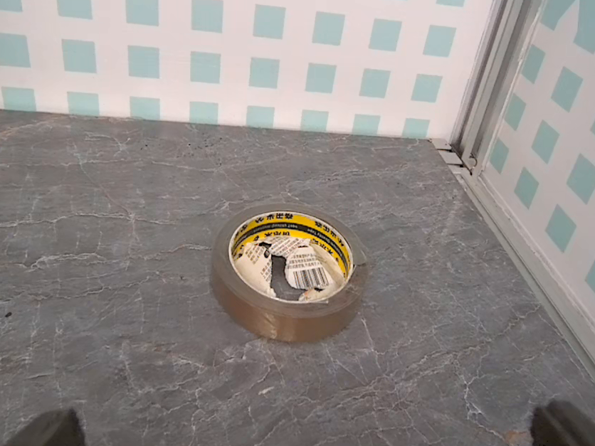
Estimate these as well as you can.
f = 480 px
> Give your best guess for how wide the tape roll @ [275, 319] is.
Approx. 0.098 m
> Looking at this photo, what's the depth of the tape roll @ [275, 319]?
Approx. 0.271 m
